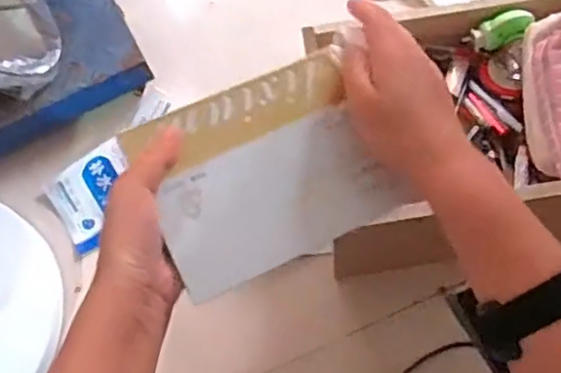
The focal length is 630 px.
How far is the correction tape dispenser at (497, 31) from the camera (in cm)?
83.1
